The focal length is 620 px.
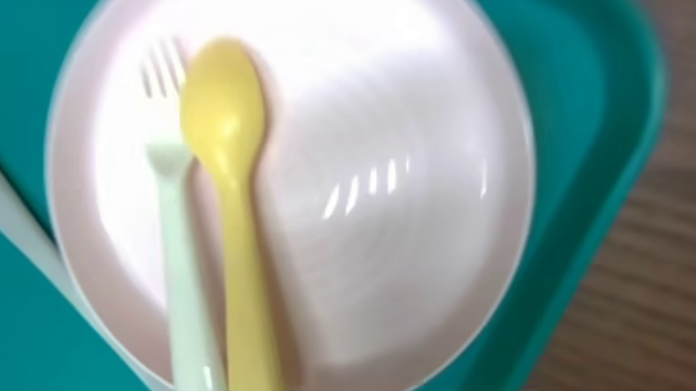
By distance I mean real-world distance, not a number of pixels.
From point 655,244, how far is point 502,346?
0.215ft

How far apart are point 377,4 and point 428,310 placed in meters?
0.113

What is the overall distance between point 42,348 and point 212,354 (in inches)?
4.06

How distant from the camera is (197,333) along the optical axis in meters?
0.232

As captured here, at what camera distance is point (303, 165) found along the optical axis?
24.0cm

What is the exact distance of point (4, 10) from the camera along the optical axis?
0.263 metres

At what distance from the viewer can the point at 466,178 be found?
0.735 ft

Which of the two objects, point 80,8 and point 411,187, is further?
point 80,8

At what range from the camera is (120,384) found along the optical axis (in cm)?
26.9

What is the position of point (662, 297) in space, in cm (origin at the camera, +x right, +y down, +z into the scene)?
(11.4, 3.7, 23.0)

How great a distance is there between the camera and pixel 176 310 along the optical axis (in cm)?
23.6

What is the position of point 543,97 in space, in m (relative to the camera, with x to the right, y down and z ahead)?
(0.069, -0.035, 0.228)

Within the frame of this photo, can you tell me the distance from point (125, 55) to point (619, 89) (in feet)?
0.601

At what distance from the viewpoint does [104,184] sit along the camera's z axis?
0.820ft

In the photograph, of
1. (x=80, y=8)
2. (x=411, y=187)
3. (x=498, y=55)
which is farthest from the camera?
(x=80, y=8)

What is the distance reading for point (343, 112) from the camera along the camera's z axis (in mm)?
236

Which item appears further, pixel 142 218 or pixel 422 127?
pixel 142 218

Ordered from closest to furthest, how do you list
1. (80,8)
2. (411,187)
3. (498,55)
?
1. (498,55)
2. (411,187)
3. (80,8)

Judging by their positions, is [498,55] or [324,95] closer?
[498,55]

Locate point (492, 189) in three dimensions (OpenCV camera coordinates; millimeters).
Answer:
(50, -2, 219)

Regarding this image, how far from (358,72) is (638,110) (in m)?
0.096

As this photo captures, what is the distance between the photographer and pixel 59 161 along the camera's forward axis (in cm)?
24.5

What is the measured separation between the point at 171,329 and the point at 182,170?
0.064 meters
